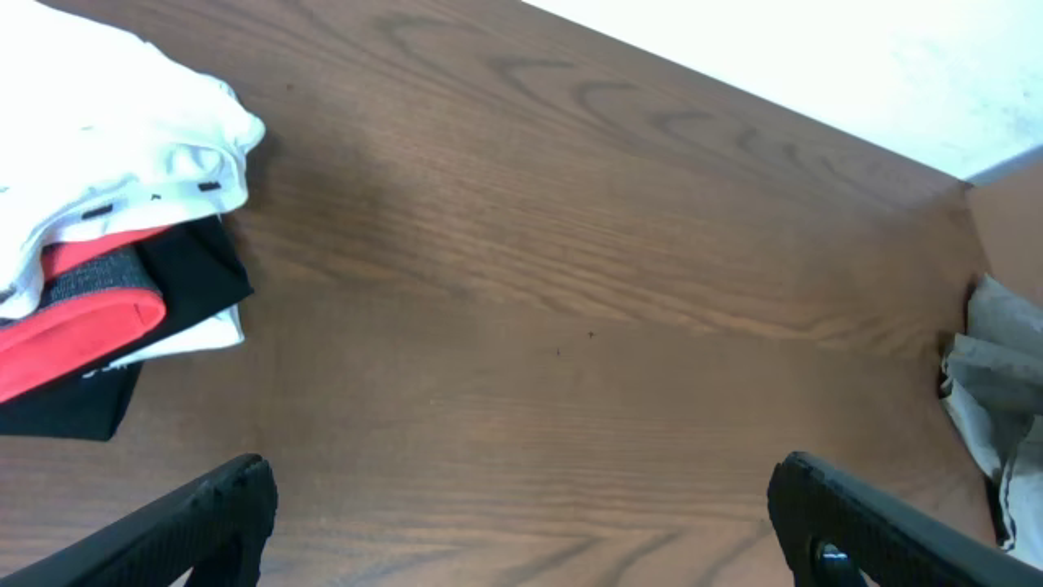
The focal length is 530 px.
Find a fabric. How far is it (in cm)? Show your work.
Pixel: (103, 307)
Endpoints: (49, 284), (87, 361)
Span in the image = √((87 - 49)² + (361 - 284)²) = 86 px
Real span ≈ 3.8 cm
Depth = focal length × real span / span in the image = 530 × 3.8 / 86 = 23.4 cm
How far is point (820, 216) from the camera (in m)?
0.687
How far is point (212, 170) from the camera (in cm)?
28.4
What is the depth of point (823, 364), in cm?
59.3
